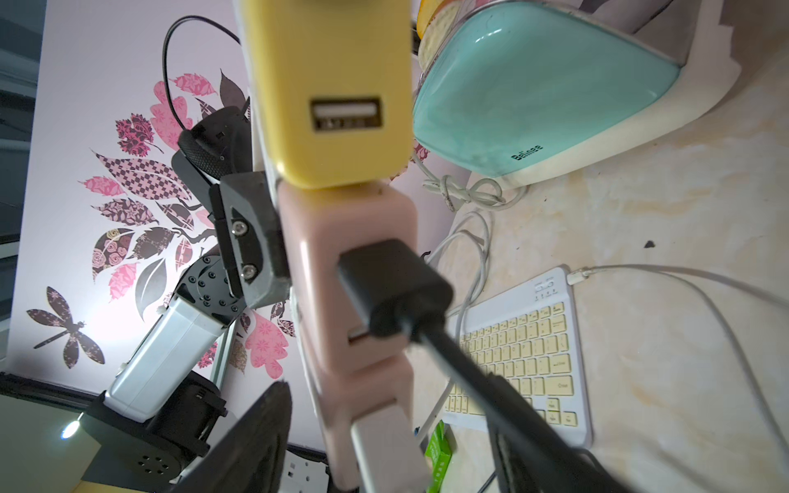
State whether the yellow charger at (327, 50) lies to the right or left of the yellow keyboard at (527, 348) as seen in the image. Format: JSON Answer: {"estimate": "left"}
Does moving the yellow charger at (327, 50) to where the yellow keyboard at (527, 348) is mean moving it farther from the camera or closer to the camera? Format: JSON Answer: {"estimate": "farther"}
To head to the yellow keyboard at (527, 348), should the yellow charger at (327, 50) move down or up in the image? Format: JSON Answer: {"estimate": "down"}
